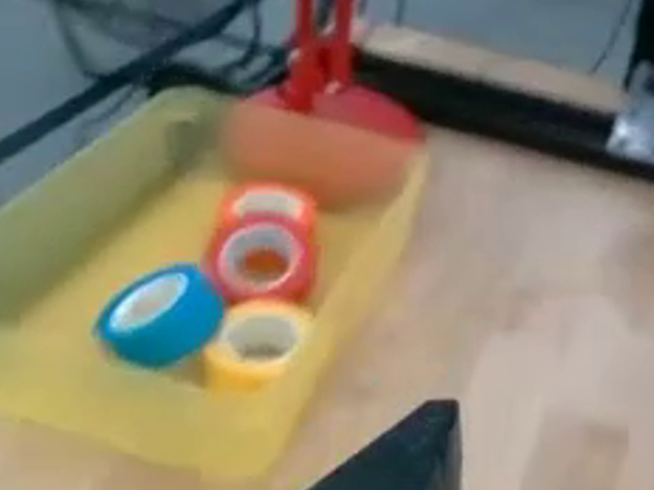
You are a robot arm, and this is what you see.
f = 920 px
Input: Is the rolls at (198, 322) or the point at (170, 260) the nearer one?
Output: rolls at (198, 322)
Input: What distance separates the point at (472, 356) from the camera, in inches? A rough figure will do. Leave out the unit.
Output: 21
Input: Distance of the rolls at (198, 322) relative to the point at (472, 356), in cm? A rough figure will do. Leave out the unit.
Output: 16
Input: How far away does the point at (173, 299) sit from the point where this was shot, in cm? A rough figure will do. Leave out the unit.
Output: 50
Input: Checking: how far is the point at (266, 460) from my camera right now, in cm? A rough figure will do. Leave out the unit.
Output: 46
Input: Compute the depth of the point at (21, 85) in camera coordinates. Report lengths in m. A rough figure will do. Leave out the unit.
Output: 2.68
